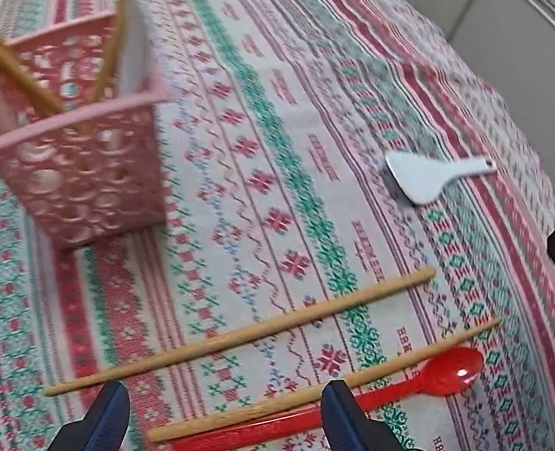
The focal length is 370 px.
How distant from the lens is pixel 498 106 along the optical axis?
34.1 centimetres

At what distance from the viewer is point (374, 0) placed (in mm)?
410

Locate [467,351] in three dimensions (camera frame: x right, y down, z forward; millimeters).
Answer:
(121, 72, 198)

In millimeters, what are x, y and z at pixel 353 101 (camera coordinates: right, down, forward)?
(63, -102, 286)

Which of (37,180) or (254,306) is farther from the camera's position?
(254,306)

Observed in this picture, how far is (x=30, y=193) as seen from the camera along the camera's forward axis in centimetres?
13.2

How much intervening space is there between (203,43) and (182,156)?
0.461ft

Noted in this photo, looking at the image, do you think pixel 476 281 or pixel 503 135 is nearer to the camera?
pixel 476 281

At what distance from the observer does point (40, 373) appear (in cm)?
15.0

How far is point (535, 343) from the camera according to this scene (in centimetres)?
22.5

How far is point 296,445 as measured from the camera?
0.163 meters

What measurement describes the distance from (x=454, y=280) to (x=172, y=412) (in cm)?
19.6

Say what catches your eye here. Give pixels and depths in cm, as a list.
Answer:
- patterned tablecloth [269,142]: 24.7 cm
- white rice paddle [432,177]: 26.4 cm
- pink lattice basket [83,166]: 13.6 cm
- red plastic spoon [303,420]: 16.7 cm

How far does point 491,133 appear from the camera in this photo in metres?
0.319

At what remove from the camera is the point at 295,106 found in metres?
0.269

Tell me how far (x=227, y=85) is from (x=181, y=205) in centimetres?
11.1

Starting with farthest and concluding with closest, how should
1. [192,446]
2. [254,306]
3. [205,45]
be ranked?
1. [205,45]
2. [254,306]
3. [192,446]

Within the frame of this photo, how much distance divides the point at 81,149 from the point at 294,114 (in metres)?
0.172
